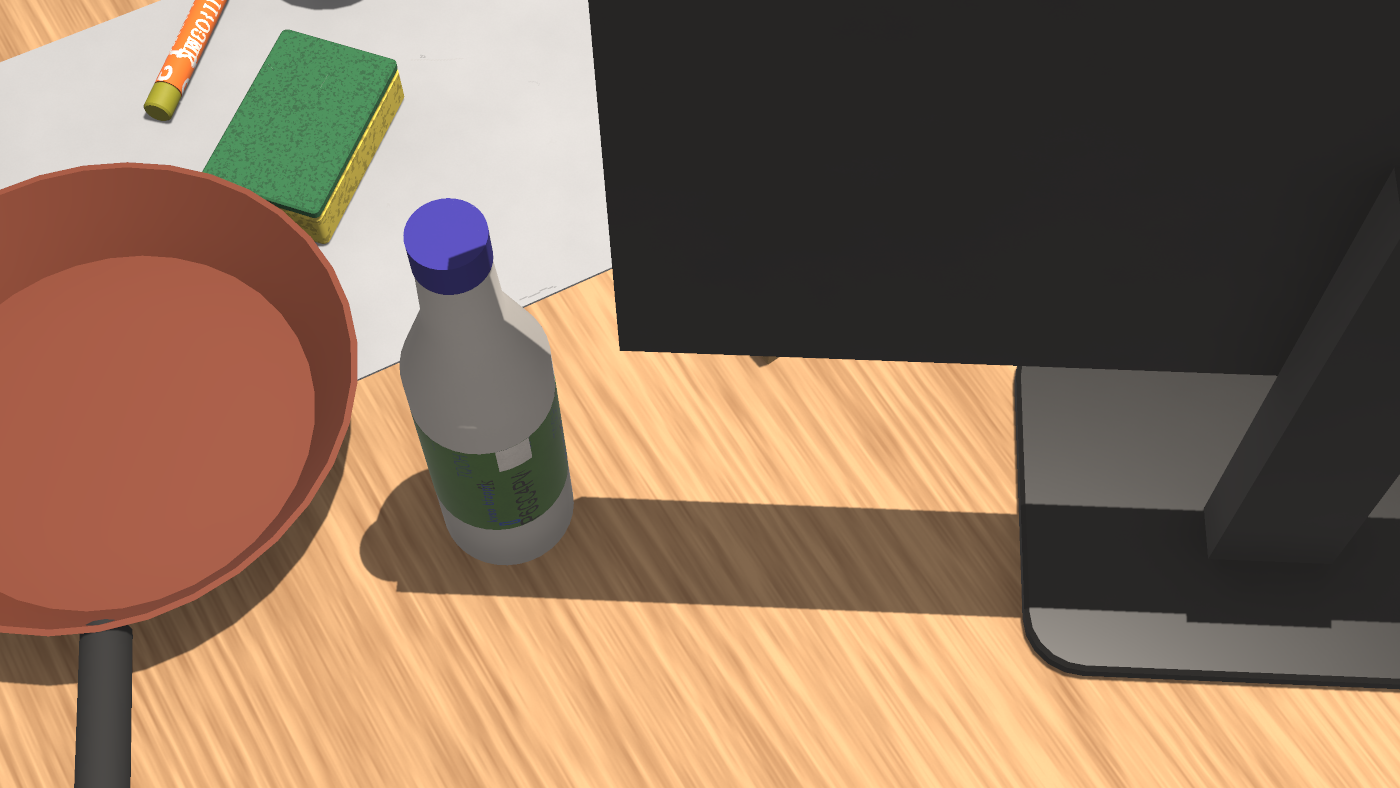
am i right that the sponge at pixel 309,128 is further from camera than the bottle at pixel 482,394
Yes or no?
Answer: Yes
am i right that the surface at 7,493 is further from camera than the surface at 1399,416
Yes or no?
Answer: Yes
am i right that the surface at 1209,538 is further from camera than the surface at 1388,438
Yes or no?
Answer: Yes
Give the depth of the surface at 1115,652 relative to the camera. Give it in metres.
Answer: 0.823 meters
Let me check the distance from the sponge at pixel 309,128 to the bottle at pixel 482,394. Give it in metres.
Answer: 0.268 meters
Tell me how far into the scene the surface at 1287,354 sits, measured from the camera. Give it in metres.
Answer: 0.731 meters
distance from camera to the surface at 367,683, in metres?
Answer: 0.829 meters
